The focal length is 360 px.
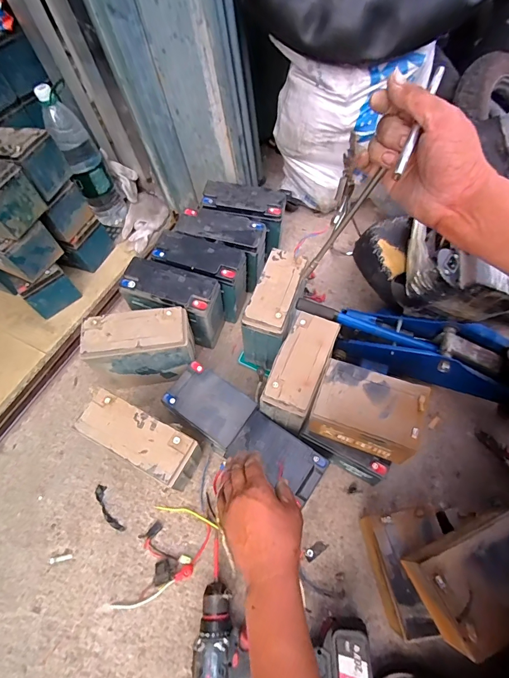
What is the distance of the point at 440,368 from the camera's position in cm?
63.1

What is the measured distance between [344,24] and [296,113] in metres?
0.220

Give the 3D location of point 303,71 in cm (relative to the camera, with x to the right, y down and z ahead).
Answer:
(10.0, -54.2, 72.8)

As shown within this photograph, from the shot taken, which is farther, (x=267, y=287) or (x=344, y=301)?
(x=344, y=301)

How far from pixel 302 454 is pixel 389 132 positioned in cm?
46.1

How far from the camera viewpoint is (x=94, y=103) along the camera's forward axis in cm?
87.4

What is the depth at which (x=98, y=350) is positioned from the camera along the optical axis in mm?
602

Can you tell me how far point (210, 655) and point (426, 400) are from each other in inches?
18.57

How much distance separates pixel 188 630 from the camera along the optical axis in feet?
1.863

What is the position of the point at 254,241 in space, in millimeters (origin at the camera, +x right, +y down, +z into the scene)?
(-1, -193, 714)

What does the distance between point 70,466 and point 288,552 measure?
1.579 feet

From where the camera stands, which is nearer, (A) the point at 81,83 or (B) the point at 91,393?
(B) the point at 91,393

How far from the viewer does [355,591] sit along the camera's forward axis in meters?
0.571

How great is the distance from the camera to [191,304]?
2.151 ft

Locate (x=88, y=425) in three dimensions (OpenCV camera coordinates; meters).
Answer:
(-0.249, 0.130, 0.540)

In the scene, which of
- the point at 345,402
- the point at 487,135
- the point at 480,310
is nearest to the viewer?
the point at 345,402

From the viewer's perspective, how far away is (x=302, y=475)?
576mm

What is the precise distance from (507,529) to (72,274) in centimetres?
99.5

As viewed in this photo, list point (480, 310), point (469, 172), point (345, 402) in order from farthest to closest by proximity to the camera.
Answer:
point (480, 310)
point (345, 402)
point (469, 172)

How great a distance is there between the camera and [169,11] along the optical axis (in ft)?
2.049

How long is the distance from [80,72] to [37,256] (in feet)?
1.451

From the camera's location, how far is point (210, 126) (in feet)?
2.558
